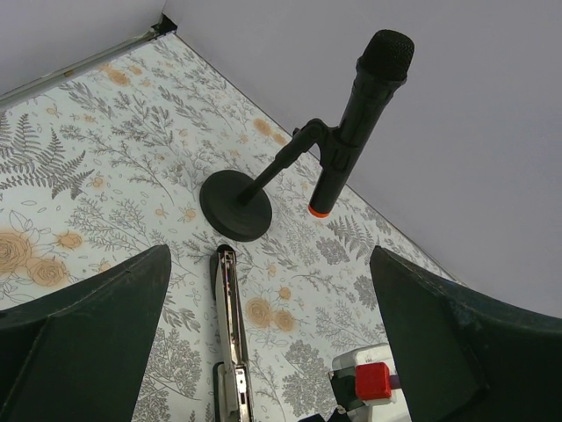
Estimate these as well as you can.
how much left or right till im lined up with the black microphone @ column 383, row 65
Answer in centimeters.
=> Seen from the wrist camera, the black microphone @ column 383, row 65 is offset from the fingertips by 9.8 cm to the right.
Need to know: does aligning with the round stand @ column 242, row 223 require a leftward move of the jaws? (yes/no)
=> Yes.
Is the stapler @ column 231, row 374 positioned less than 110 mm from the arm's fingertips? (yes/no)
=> No.
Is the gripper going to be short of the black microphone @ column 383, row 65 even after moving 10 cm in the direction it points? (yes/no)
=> Yes.
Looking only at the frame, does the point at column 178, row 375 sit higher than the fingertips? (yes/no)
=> No.
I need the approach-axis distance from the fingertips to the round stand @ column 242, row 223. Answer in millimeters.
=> Moving straight along its axis, the tool tip reaches the level of the round stand @ column 242, row 223 after 217 mm.
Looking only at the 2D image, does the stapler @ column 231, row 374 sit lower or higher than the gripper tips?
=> In the 2D image, the stapler @ column 231, row 374 appears lower than the gripper tips.
